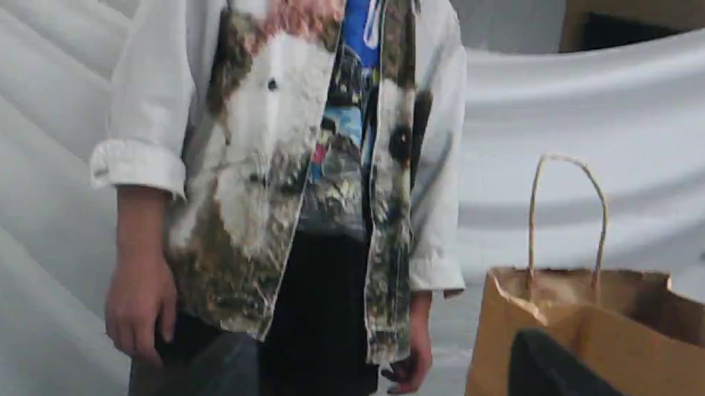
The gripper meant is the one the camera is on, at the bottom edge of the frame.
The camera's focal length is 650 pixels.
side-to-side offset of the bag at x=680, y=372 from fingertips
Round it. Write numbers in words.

sixteen centimetres right

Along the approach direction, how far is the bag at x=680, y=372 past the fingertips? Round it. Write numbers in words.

nineteen centimetres

